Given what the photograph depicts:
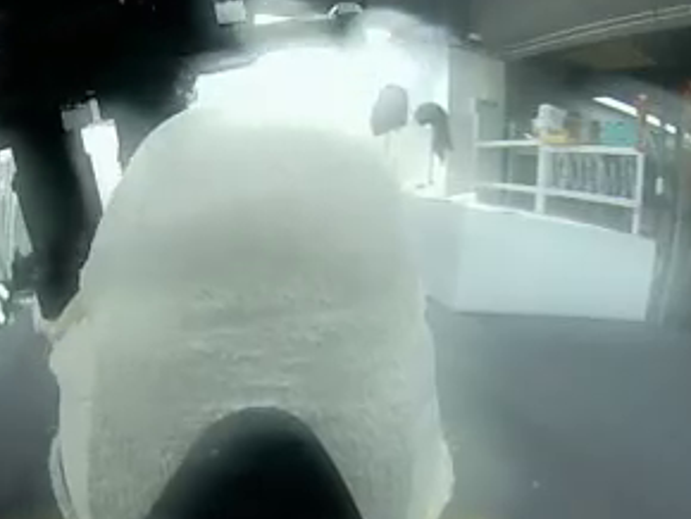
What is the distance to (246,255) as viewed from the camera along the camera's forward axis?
8.1 centimetres

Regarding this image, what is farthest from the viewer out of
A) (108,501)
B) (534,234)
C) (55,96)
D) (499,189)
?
(499,189)

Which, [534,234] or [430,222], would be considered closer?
[534,234]

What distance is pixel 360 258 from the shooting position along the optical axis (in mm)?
85

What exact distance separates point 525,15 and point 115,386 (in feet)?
17.62

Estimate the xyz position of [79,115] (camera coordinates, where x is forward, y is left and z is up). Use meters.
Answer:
(0.120, 0.070, 0.043)

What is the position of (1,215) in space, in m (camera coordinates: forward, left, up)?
(1.764, 1.418, 0.248)

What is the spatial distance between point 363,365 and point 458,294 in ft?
1.31

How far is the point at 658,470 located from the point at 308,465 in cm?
21.5

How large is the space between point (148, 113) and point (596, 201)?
392.1cm

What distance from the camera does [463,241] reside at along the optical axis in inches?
18.13

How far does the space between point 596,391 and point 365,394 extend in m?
0.28

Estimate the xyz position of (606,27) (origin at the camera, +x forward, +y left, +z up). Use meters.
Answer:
(3.664, -2.344, 2.107)

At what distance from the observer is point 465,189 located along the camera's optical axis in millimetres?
5299

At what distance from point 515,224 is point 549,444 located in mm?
283

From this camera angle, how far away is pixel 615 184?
327.3cm

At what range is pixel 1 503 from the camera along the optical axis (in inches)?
5.01

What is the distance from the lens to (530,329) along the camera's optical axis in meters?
0.42

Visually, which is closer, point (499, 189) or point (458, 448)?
point (458, 448)

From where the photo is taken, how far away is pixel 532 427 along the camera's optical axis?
0.23 meters

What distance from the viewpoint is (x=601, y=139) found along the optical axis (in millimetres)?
3380

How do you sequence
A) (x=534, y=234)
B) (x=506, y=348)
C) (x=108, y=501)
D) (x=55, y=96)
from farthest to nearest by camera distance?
(x=534, y=234) → (x=506, y=348) → (x=55, y=96) → (x=108, y=501)

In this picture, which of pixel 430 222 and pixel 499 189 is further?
pixel 499 189
